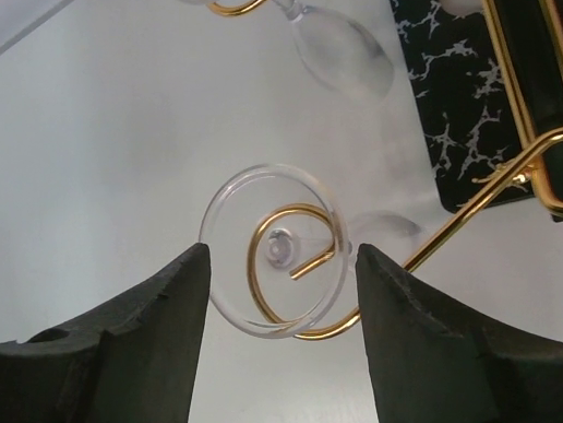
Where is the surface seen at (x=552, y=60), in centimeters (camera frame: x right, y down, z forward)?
(8.6, -4.8, 13.2)

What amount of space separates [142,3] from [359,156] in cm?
42.4

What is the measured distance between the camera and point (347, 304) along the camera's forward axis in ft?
1.484

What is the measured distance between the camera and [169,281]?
0.106 metres

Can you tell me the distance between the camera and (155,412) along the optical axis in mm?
87

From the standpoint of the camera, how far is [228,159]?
1.762 feet

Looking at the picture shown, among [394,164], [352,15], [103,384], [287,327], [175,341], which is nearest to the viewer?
[103,384]

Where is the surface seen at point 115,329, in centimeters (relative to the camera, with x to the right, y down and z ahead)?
(-3.0, 2.1, 7.8)

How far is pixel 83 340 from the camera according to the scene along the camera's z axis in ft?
0.231

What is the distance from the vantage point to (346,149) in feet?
1.515

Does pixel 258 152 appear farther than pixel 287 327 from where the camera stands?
Yes

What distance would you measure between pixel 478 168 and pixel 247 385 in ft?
1.147

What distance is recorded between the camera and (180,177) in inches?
22.54

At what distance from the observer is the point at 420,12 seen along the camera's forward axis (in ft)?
1.357

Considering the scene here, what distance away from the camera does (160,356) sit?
0.091 meters

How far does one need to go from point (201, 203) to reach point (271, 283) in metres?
0.388

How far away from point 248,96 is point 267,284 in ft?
1.276

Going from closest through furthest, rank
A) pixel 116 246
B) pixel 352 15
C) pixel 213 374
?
1. pixel 352 15
2. pixel 213 374
3. pixel 116 246

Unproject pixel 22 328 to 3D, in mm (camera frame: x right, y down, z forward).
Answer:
(-437, 197, 723)

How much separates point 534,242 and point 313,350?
24.5 cm

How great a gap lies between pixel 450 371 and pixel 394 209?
378mm

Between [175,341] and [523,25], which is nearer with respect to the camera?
[175,341]

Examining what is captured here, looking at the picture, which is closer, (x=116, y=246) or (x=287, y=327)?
(x=287, y=327)
